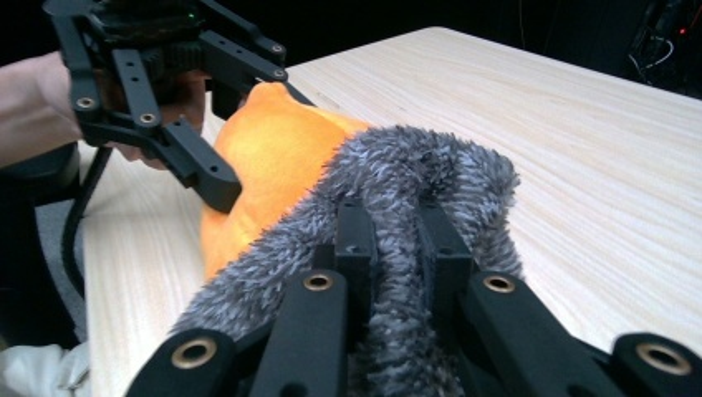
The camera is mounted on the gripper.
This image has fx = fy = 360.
excess range of pixel (522, 65) relative to pixel (514, 110) (cm): 9
sensor-to-pixel (613, 86) distance (cm): 43
lens-to-orange plush at pixel (274, 141) distance (cm): 14
farther from viewpoint pixel (98, 96) vs pixel (310, 286): pixel (98, 96)
